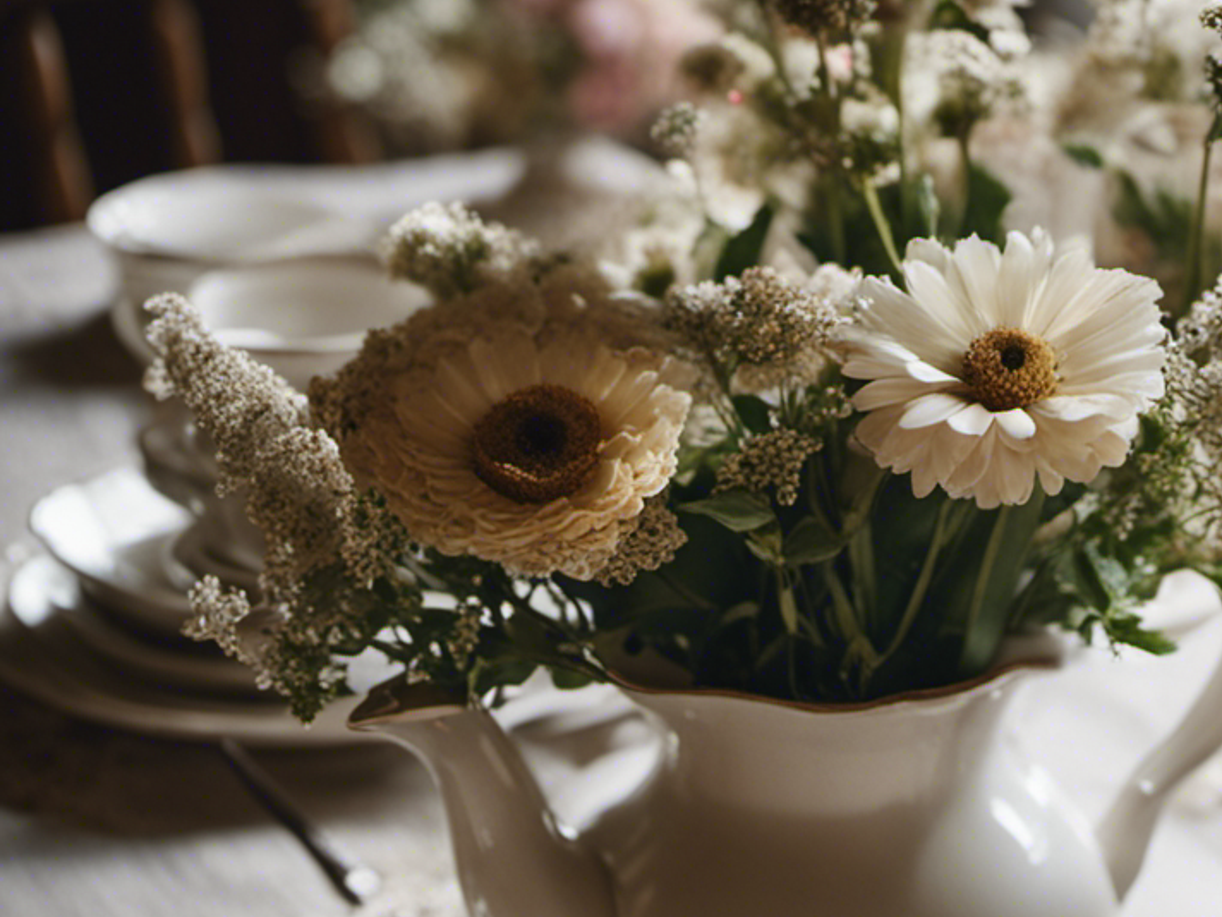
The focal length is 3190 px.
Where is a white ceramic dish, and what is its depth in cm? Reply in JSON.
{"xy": [210, 232], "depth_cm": 120.5}
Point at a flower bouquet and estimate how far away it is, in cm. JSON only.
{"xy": [857, 351], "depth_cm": 68.9}
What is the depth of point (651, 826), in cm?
78.2
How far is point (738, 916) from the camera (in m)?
0.763
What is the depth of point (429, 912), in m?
0.885
